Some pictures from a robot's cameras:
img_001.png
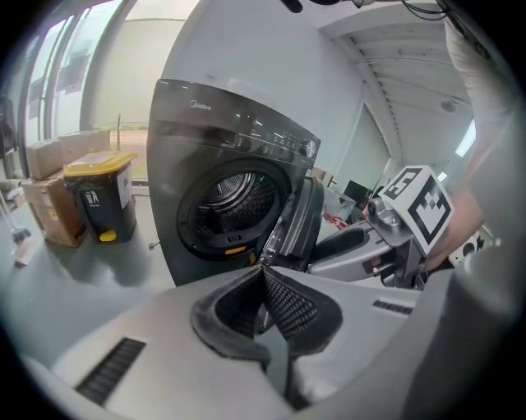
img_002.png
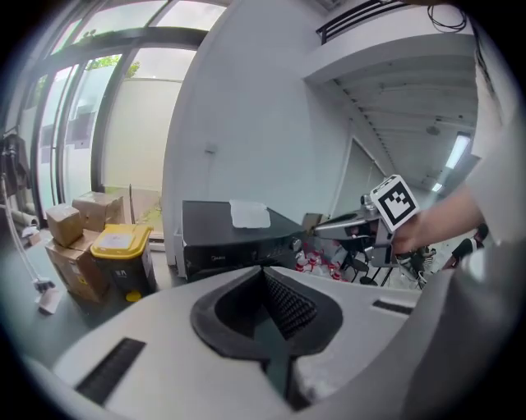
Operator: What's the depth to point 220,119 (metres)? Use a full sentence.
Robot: The range from the camera to point 220,119 is 0.940 m.
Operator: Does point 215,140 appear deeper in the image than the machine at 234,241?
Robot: Yes
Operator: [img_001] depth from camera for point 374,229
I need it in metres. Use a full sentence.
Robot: The estimated depth of point 374,229 from the camera is 0.126 m.
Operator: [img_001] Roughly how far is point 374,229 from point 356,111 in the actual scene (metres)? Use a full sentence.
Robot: Between point 374,229 and point 356,111, the distance is 2.447 m.
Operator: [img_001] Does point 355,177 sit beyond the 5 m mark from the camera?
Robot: No
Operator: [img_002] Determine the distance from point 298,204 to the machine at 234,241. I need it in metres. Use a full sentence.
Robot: Point 298,204 and the machine at 234,241 are 1.357 m apart.
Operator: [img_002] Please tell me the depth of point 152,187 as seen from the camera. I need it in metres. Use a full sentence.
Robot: Along the camera's viewing axis, point 152,187 is 1.063 m out.
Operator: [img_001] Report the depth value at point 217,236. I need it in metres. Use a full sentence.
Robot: The z-distance from the camera to point 217,236 is 0.515 m.
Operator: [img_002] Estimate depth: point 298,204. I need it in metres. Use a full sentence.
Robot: The photo places point 298,204 at a depth of 1.637 m.
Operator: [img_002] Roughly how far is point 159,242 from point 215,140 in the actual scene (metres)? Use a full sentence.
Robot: The 3D distance between point 159,242 and point 215,140 comes to 1.370 m.
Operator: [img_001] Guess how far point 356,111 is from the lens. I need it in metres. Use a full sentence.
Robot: From the lens, point 356,111 is about 1.427 m away.
